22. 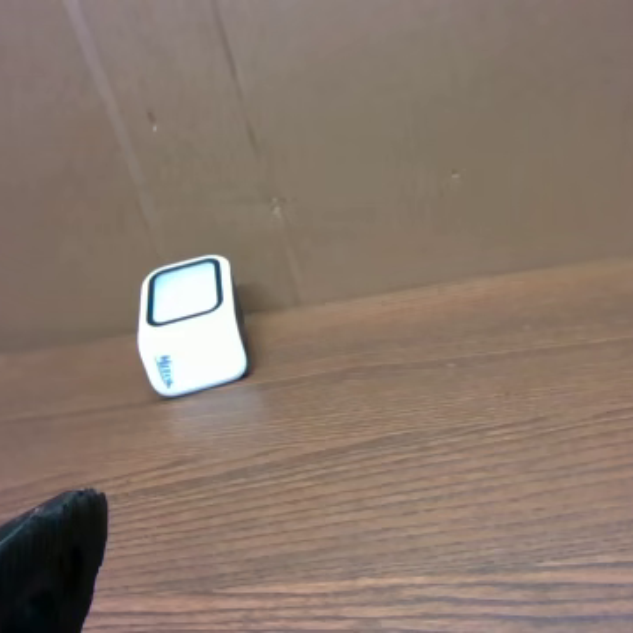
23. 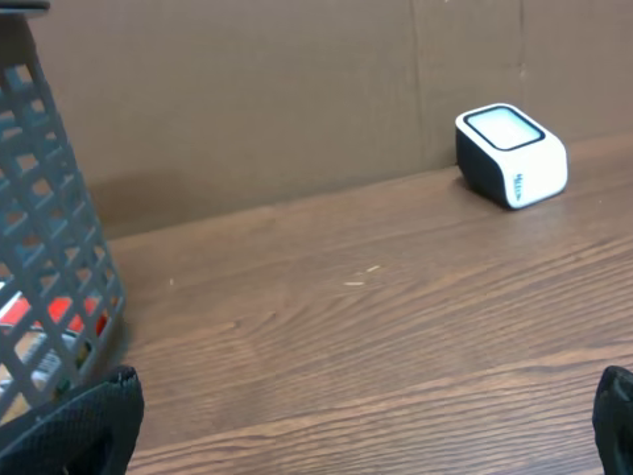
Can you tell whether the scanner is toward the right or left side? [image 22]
left
